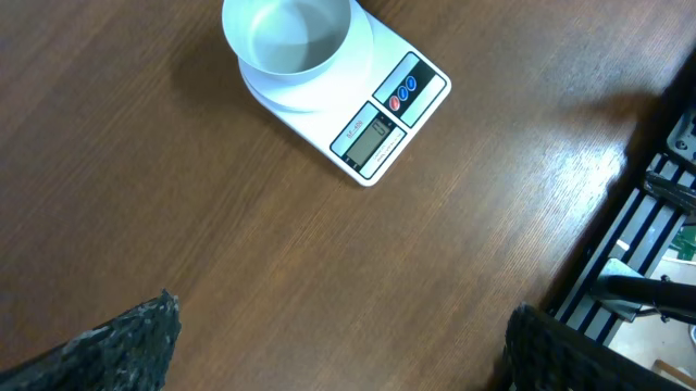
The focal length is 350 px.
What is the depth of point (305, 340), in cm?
37.0
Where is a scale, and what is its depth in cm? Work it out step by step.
Pixel: (361, 121)
Endpoints: (298, 134), (386, 26)
Size in the image = √((386 − 298)² + (134 − 26)²) = 139 px
Physical size ≈ 15.4 cm
Distance = focal length × physical size / size in the image = 350 × 15.4 / 139 = 38.8 cm
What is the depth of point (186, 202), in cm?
38.8
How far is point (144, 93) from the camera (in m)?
0.404
